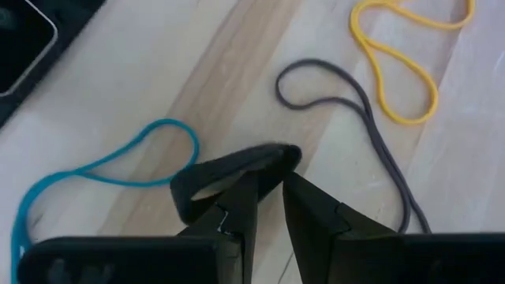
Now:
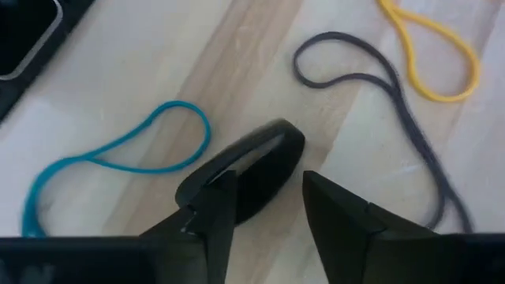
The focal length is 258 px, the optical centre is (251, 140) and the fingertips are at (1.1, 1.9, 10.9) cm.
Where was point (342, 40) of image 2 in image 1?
[320, 66]
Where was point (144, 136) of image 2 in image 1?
[135, 151]
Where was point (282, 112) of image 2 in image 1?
[265, 131]
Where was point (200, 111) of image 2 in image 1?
[189, 129]
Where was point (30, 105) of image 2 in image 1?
[22, 120]
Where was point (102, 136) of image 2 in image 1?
[94, 152]
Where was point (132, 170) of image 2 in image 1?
[123, 184]
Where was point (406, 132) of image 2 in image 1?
[375, 150]
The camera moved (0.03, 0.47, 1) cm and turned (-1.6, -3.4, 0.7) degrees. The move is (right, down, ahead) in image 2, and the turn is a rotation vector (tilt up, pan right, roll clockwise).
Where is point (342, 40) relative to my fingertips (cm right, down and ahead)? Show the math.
Same point in image 1: (320, 66)
Lens distortion: small
Corrected for the turn = (320, 66) rotated by (1.6, 3.4, -0.7) degrees = (336, 56)
Parallax in y = 56 - 40 = 16 px
Pixels from centre = 56 - 140 = -84 px
Depth = (focal length * move down - pixels from centre * move ahead) / parallax = (258 * 0.47 - (-84) * 1) / 16 = (121.26 - (-84)) / 16 = 205.26 / 16 = 12.8 cm
Right of the camera = (x - centre x) * depth / focal length = (342 - 251) * 12.8 / 258 = 4.5 cm
Down from the camera = (y - centre y) * depth / focal length = (40 - 140) * 12.8 / 258 = -5.0 cm
Offset = (right, down, depth) - fingertips = (4.5, -5.0, 12.8) - (1.1, 1.9, 10.9) = (3.4, -6.9, 1.9) cm
Between the fingers? no
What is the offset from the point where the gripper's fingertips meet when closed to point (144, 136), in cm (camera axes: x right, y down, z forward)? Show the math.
Same point in image 1: (135, 151)
Lens distortion: small
Corrected for the turn = (135, 151) rotated by (1.6, 3.4, -0.7) degrees = (153, 145)
Parallax in x = 153 - 144 = 9 px, too small to triangulate
Estimated depth ≈ 11.7 cm
Right of the camera = (x - centre x) * depth / focal length = (144 - 251) * 11.7 / 258 = -4.9 cm
Down from the camera = (y - centre y) * depth / focal length = (136 - 140) * 11.7 / 258 = -0.2 cm
Offset = (right, down, depth) - fingertips = (-4.9, -0.2, 11.7) - (1.1, 1.9, 10.9) = (-6.0, -2.1, 0.8) cm
Between the fingers? no
